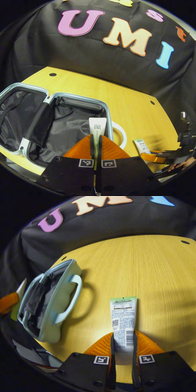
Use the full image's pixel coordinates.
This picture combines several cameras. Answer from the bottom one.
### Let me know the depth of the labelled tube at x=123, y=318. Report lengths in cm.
13.4 cm

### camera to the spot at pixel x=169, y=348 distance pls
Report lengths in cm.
8.6 cm

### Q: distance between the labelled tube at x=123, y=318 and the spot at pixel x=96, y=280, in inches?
7.4 in

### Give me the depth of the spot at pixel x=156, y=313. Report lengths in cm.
14.0 cm

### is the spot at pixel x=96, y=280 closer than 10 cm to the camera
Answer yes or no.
no

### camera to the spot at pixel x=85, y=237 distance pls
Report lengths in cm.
54.8 cm

